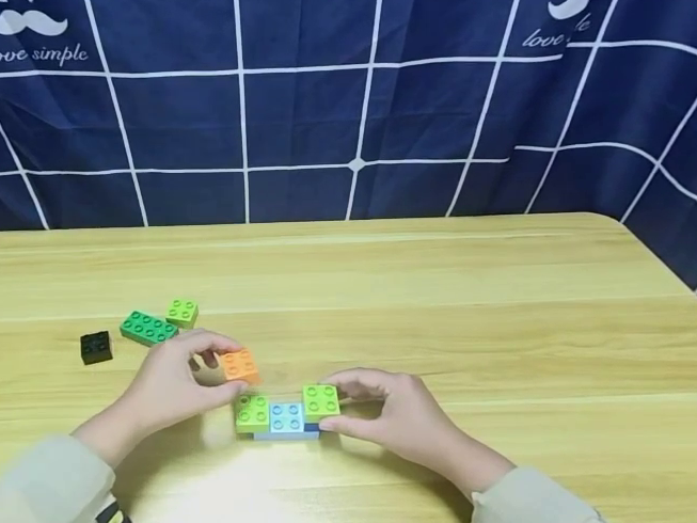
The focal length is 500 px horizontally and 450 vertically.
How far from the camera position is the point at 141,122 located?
0.575 m

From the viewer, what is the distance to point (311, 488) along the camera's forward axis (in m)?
0.481

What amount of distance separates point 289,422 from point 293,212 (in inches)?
14.20

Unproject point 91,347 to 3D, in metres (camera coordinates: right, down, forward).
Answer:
(-0.290, 0.110, 0.535)

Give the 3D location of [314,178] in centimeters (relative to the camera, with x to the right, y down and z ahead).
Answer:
(-4.8, -13.1, 70.1)

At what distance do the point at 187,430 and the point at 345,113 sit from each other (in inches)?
17.60

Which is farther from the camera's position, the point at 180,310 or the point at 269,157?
the point at 269,157

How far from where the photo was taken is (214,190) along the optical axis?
2.257ft

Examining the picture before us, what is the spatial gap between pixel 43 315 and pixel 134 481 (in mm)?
247

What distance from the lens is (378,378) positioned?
0.483 meters

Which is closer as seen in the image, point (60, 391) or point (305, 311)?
point (60, 391)

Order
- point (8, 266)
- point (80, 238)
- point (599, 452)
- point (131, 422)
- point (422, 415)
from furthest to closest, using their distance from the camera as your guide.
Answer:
point (80, 238)
point (8, 266)
point (599, 452)
point (422, 415)
point (131, 422)

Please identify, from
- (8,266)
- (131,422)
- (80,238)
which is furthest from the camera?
(80,238)

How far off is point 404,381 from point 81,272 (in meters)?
0.430

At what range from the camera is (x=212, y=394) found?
438mm

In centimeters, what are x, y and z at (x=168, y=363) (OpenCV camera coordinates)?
(-15.8, 10.0, 43.0)

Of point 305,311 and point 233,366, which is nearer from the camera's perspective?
point 233,366

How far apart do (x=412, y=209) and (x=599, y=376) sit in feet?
1.069

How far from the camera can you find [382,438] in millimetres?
471

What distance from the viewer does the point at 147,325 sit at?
56.2cm

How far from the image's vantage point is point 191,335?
0.458m

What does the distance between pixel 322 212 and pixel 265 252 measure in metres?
0.129

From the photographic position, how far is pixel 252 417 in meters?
0.478
